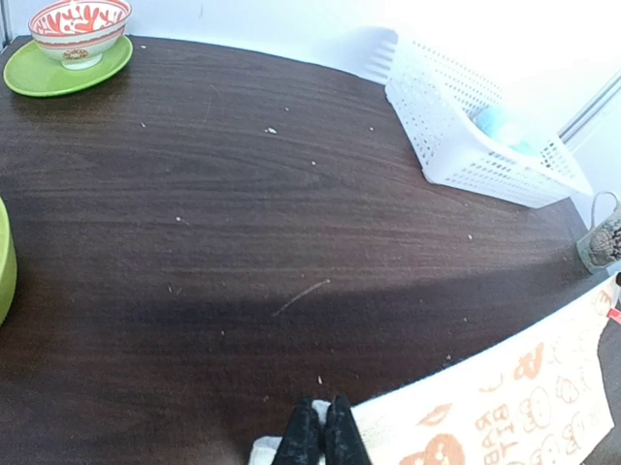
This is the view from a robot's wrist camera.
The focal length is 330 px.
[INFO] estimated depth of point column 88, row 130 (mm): 231
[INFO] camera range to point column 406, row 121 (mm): 404
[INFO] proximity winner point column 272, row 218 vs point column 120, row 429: point column 120, row 429
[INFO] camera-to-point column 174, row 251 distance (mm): 212
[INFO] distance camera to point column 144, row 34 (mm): 353
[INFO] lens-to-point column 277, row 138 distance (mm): 314
